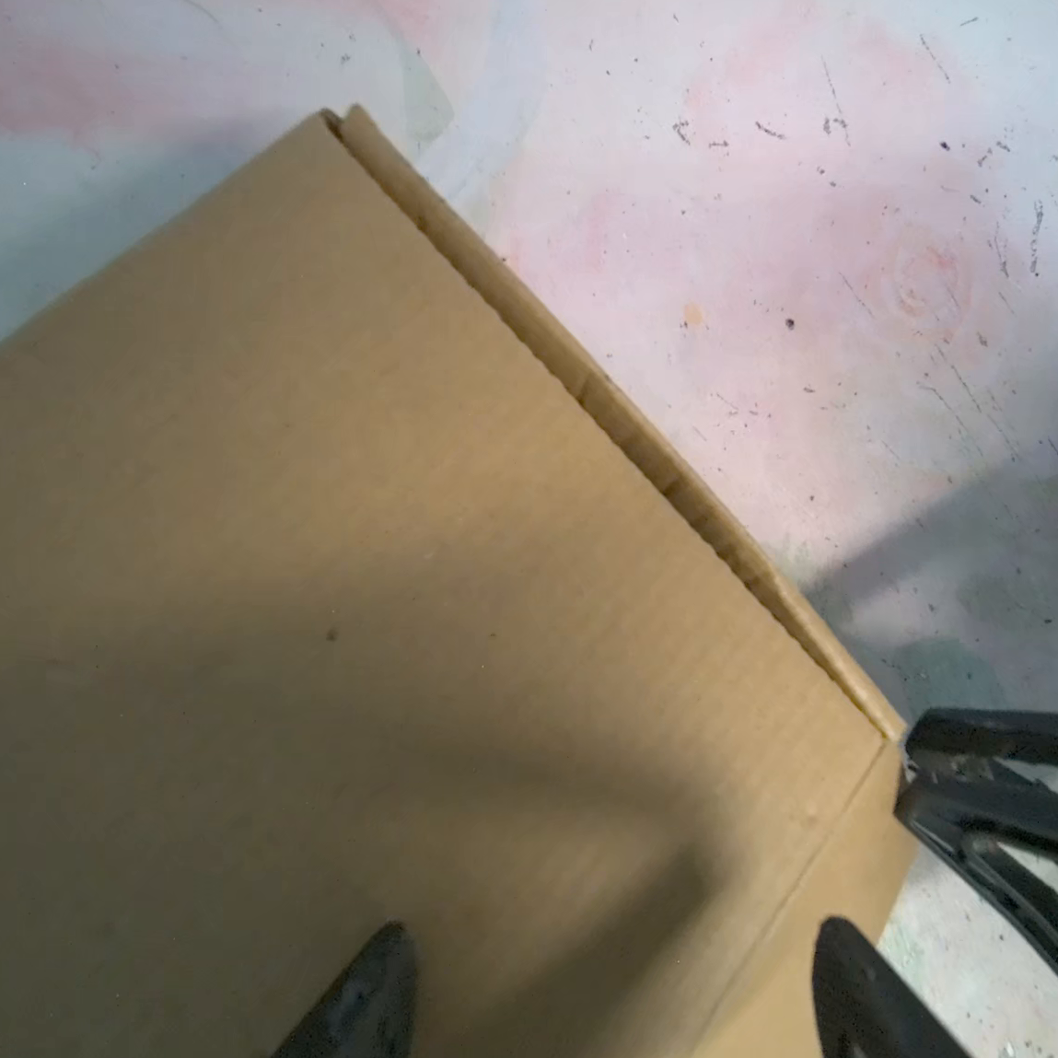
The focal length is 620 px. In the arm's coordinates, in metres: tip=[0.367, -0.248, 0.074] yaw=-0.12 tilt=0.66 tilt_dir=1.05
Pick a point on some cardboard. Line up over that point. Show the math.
Cardboard: at (276, 629)
Where the gripper would land: (589, 927)
Offset right in the picture ≈ -0.050 m
Offset up in the picture ≈ 0.045 m
Picture right, in the arm's axes = (cos(yaw), sin(yaw)) = (cos(-0.12), sin(-0.12)) = (0.993, -0.120)
Picture up, in the arm's axes = (-sin(yaw), cos(yaw)) = (0.120, 0.993)
Move = offset right × picture right + offset up × picture up = -0.050 × (0.993, -0.120) + 0.045 × (0.120, 0.993) = (-0.044, 0.051) m
New position = tip + move = (0.367, -0.248) + (-0.044, 0.051) = (0.323, -0.197) m
Length of the move = √((-0.044)² + 0.051²) = 0.067 m
Lined up before the move (within 0.02 m)? 0.067 ≥ 0.02, so no
